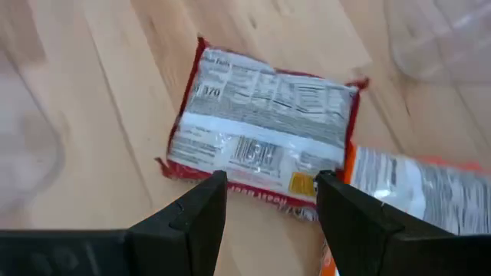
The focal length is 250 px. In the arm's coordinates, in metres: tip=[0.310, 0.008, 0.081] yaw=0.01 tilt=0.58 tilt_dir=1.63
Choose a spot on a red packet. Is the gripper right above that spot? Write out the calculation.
Red packet: at (264, 138)
Where the gripper would land: (266, 185)
Offset right in the picture: about -0.001 m
Offset up in the picture: about 0.027 m
Picture right, in the arm's axes = (cos(yaw), sin(yaw)) = (cos(0.01), sin(0.01)) = (1.000, 0.010)
Picture up, in the arm's axes = (-sin(yaw), cos(yaw)) = (-0.010, 1.000)
Move = offset right * picture right + offset up * picture up = -0.001 * (1.000, 0.010) + 0.027 * (-0.010, 1.000) = (-0.001, 0.027) m
Goal = tip + move = (0.310, 0.008) + (-0.001, 0.027) = (0.309, 0.035) m
Length of the move = sqrt((-0.001)^2 + 0.027^2) = 0.027 m
Lined up (within 0.02 m)? 0.027 >= 0.02, so no
